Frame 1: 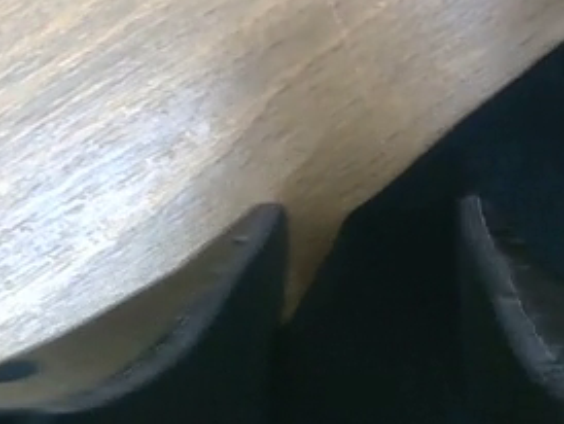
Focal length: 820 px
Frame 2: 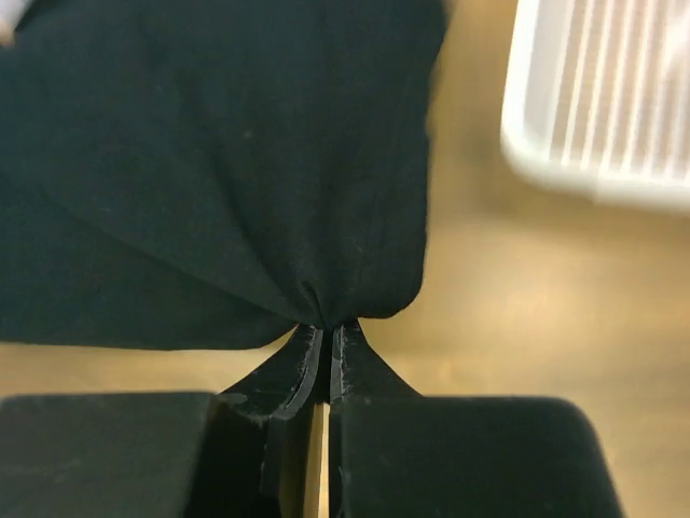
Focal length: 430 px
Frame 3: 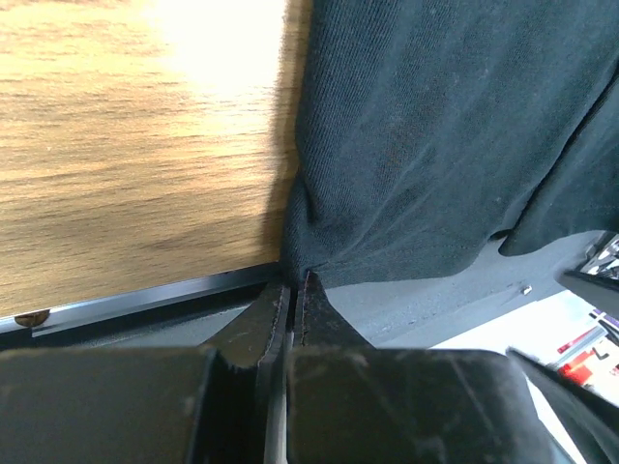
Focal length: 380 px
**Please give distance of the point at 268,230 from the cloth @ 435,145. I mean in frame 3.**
6.1 centimetres

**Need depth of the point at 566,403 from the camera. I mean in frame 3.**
19.1 centimetres

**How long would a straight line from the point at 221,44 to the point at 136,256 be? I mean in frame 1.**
4.4 centimetres

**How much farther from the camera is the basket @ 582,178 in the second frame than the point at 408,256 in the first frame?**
10.4 centimetres

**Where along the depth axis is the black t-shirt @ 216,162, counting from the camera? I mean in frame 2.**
33.6 centimetres

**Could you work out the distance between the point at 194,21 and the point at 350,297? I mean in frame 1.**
6.0 centimetres

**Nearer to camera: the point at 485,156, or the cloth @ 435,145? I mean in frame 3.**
the cloth @ 435,145

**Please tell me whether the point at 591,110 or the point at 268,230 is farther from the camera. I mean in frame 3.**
the point at 591,110

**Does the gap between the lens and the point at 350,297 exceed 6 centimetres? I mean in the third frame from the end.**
yes

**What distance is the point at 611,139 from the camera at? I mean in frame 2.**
35.5 centimetres

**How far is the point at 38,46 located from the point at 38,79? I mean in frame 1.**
0.6 centimetres

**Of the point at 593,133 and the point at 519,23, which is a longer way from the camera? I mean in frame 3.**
the point at 593,133

